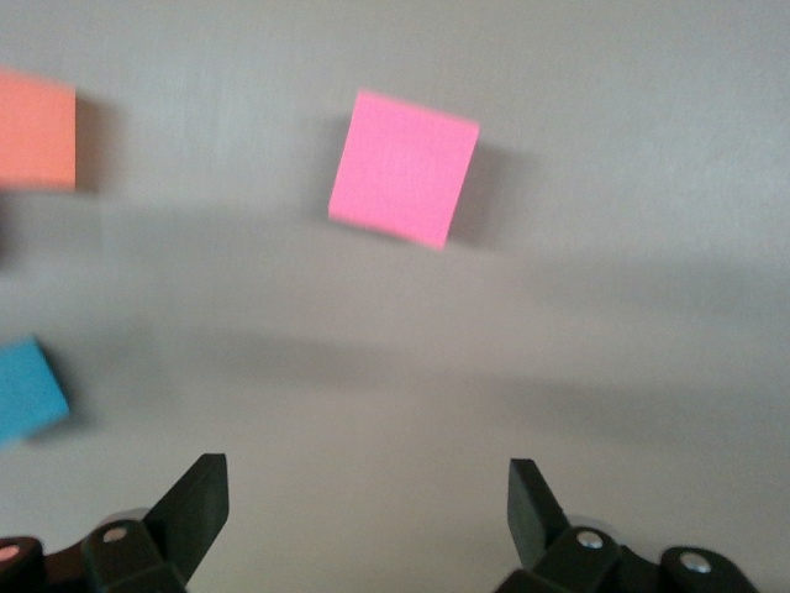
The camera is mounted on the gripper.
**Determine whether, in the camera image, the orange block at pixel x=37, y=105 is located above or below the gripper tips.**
Above

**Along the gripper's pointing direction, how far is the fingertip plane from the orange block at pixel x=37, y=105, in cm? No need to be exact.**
~13 centimeters

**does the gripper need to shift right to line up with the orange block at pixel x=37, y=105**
Nope

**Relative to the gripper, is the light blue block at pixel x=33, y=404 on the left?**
Yep

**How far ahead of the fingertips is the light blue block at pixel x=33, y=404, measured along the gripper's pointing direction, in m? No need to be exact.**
~0.16 meters

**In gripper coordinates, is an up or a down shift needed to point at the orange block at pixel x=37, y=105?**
Up

